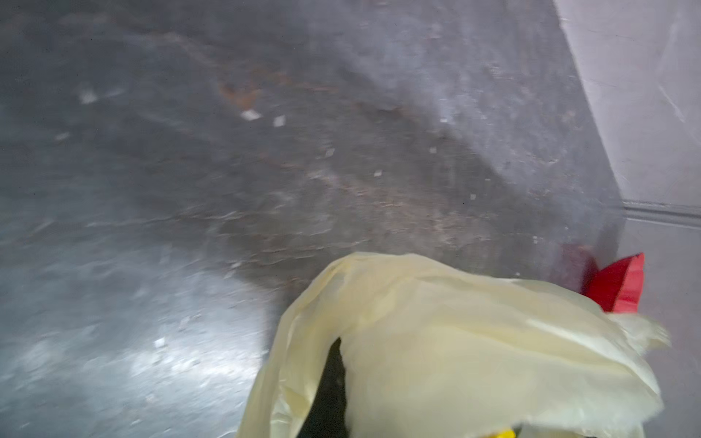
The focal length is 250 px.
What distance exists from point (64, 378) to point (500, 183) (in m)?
0.331

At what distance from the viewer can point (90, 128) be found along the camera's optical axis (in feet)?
0.311

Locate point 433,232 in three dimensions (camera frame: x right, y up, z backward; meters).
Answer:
(0.072, -0.019, -0.213)

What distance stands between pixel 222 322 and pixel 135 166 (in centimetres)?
8.2

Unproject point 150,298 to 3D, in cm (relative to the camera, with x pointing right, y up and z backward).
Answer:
(-9.2, -3.8, -11.3)

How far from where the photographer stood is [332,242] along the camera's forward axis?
160 millimetres

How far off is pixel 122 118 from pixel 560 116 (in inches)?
16.81

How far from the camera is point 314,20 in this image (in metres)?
0.133

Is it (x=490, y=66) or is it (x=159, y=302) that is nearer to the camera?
(x=159, y=302)

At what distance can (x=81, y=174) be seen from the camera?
0.095m

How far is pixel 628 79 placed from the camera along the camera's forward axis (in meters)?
0.341

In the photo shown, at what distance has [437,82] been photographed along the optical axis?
188 mm

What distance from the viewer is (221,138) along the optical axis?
0.118 meters

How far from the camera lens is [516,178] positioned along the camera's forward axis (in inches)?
10.92

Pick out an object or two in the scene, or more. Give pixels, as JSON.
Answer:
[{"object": "bag", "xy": [455, 341]}]

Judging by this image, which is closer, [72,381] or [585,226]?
[72,381]

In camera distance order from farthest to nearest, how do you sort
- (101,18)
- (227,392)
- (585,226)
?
(585,226), (227,392), (101,18)

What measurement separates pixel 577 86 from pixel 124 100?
472mm
